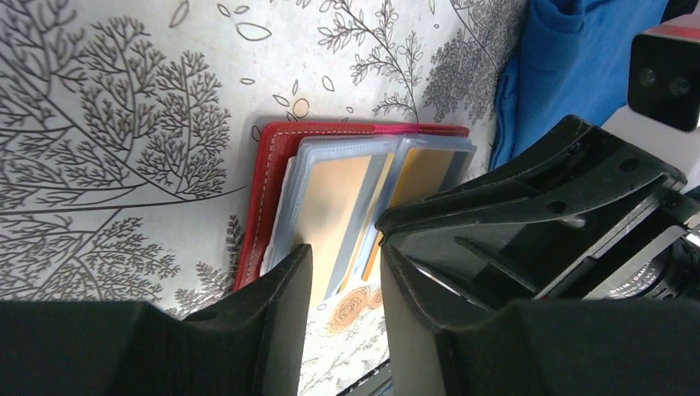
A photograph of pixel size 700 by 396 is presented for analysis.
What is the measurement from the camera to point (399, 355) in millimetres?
100

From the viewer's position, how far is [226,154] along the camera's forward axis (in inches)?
4.50

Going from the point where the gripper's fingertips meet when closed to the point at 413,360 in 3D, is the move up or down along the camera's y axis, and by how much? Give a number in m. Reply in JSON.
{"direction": "down", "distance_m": 0.018}

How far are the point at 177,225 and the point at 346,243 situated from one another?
0.274ft

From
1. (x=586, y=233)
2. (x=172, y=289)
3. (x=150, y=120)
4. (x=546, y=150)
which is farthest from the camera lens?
(x=546, y=150)

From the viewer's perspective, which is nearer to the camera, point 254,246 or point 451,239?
point 254,246

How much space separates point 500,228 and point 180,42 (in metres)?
0.150

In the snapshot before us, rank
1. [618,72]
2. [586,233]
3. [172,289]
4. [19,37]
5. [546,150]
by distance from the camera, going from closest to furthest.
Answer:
[19,37], [172,289], [586,233], [546,150], [618,72]

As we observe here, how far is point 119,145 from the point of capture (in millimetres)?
90

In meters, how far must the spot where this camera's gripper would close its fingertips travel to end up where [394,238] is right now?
0.034

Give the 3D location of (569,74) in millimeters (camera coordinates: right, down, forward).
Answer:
(142, -83, 230)

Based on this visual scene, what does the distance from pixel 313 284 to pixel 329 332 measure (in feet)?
0.271

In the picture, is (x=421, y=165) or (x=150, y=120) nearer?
(x=150, y=120)

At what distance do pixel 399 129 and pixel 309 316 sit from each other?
118 mm

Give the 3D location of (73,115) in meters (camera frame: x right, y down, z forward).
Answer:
(-0.064, -0.020, 0.080)

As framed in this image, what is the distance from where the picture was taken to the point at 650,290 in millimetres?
184

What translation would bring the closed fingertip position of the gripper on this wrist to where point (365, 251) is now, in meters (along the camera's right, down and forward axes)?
(0.010, 0.008, 0.046)

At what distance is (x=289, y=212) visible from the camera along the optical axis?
13.4cm

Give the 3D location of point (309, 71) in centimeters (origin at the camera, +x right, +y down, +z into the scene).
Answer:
(-1.5, -4.5, 12.2)

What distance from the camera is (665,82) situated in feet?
0.538

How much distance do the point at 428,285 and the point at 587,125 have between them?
14.1 cm

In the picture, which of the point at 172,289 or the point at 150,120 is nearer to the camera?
the point at 150,120

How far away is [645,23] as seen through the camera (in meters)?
0.321

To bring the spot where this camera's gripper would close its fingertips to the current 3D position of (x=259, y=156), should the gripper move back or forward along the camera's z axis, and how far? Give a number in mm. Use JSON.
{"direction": "back", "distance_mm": 29}

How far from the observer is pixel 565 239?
167 mm

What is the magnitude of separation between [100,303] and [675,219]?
0.646 feet

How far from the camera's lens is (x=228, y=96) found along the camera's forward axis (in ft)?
0.345
